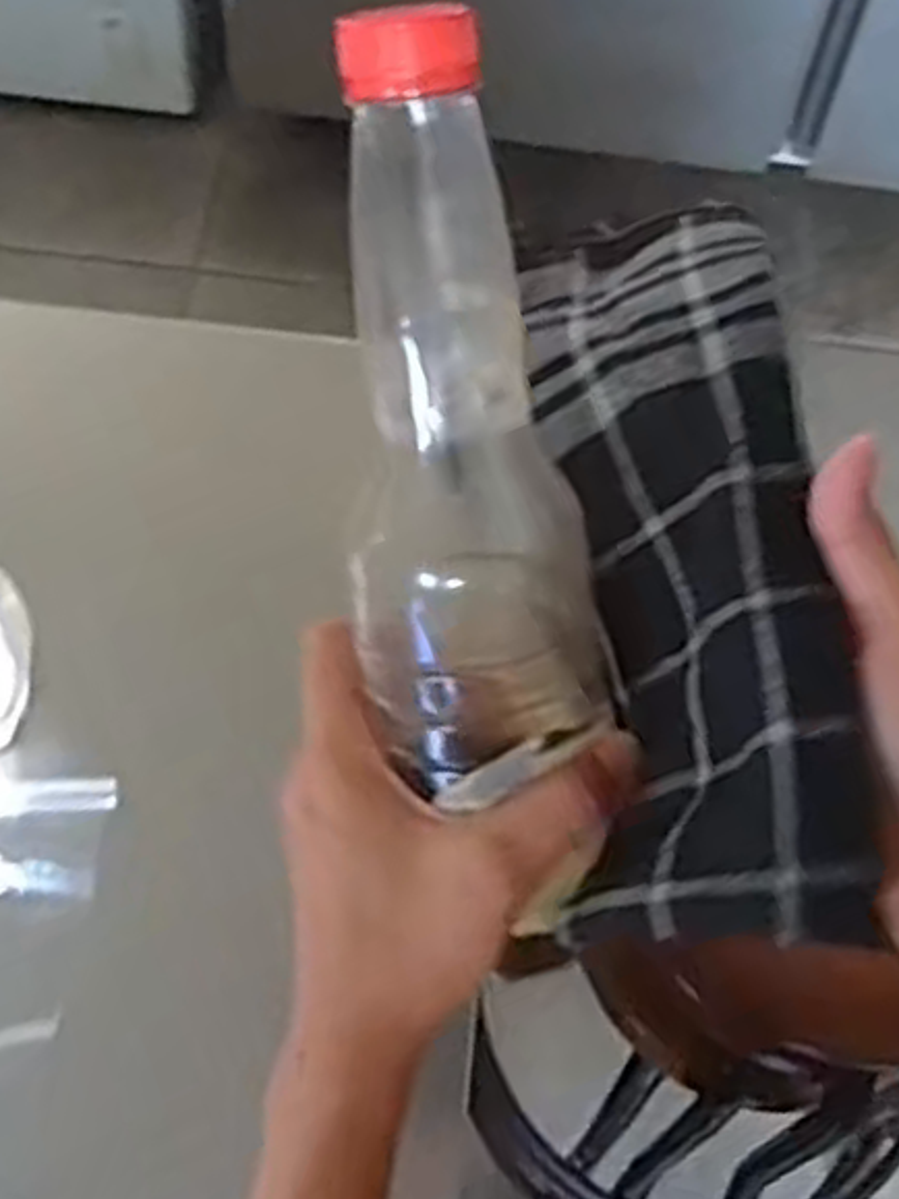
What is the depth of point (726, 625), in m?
0.35
